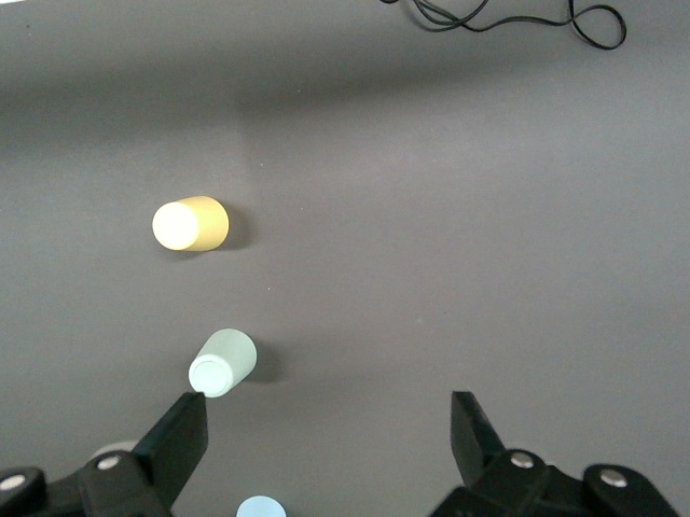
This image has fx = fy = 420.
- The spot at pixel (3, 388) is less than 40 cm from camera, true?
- no
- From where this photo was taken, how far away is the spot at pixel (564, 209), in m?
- around 0.570 m
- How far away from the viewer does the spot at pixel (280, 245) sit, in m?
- around 0.580 m
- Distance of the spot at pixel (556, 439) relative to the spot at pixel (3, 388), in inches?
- around 32.3 in
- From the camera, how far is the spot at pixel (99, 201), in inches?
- around 22.7 in
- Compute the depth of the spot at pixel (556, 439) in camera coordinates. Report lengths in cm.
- around 61.2 cm
